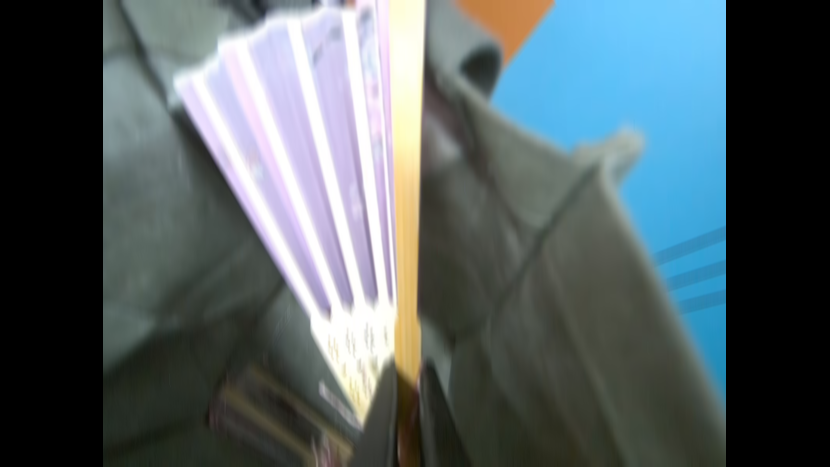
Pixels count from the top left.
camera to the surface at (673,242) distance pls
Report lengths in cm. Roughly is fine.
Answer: 34cm.
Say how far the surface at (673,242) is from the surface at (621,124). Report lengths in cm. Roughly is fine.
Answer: 16cm.
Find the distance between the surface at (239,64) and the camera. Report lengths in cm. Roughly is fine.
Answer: 8cm.
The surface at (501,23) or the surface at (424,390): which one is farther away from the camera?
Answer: The surface at (501,23).
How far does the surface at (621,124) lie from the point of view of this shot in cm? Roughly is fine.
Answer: 32cm.
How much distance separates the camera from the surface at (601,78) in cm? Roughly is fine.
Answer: 32cm.
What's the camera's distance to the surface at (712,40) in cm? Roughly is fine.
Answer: 26cm.
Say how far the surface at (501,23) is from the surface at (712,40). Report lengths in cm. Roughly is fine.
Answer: 22cm.
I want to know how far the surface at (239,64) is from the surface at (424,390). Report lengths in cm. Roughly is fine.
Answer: 11cm.
